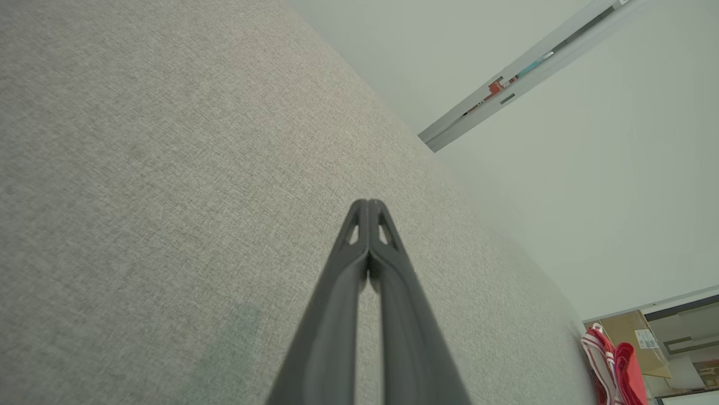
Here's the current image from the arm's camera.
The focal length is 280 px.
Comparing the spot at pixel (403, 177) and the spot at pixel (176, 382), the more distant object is the spot at pixel (403, 177).
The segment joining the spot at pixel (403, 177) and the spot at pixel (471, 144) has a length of 514 mm.
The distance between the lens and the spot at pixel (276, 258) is 174 mm.
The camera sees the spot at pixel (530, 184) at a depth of 785 mm.
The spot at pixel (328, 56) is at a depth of 356 mm.
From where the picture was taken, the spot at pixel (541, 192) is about 791 mm away.
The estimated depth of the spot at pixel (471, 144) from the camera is 750 mm.
